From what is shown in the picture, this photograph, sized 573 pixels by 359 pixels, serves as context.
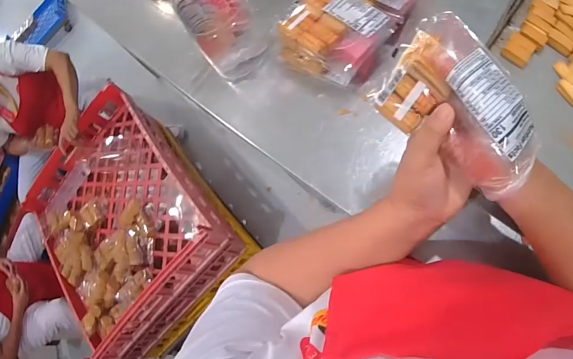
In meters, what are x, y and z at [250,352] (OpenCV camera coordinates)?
(-0.028, 0.116, 0.227)

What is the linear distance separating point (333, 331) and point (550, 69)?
16.43 inches

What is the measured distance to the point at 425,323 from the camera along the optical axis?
0.23 metres

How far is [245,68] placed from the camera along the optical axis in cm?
56.1

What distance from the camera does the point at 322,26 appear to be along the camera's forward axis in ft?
1.42

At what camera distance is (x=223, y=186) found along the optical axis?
5.368 ft

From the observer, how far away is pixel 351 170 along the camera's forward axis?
0.47 metres

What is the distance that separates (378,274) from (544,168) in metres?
0.17

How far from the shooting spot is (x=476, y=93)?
0.744ft

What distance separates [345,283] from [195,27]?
0.41m

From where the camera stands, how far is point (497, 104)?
22.3 centimetres

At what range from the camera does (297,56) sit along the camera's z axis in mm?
487

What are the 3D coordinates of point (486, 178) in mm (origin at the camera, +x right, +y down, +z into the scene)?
(153, 0, 249)

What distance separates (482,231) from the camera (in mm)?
390

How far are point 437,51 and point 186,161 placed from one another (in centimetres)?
129.4

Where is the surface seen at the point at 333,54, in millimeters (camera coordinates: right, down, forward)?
(59, -164, 457)
